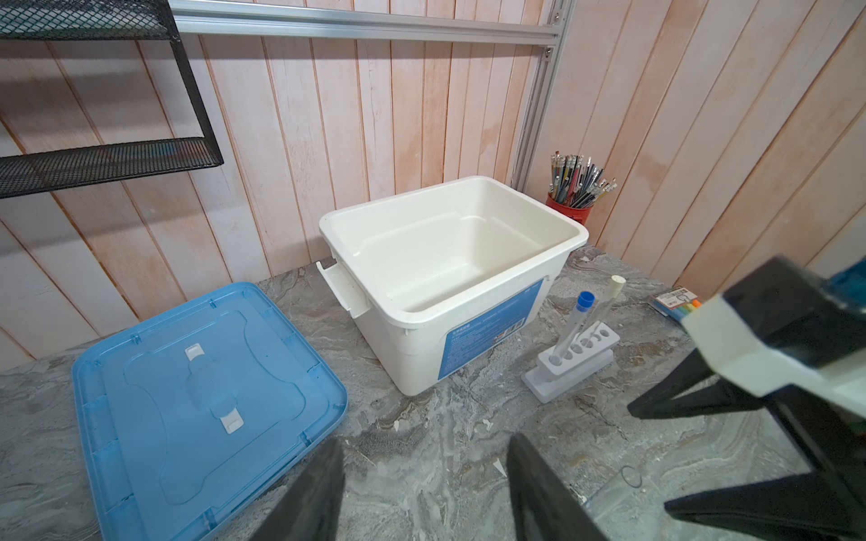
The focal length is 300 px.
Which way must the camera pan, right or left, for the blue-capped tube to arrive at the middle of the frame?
Right

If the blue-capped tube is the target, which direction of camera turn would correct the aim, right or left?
Right

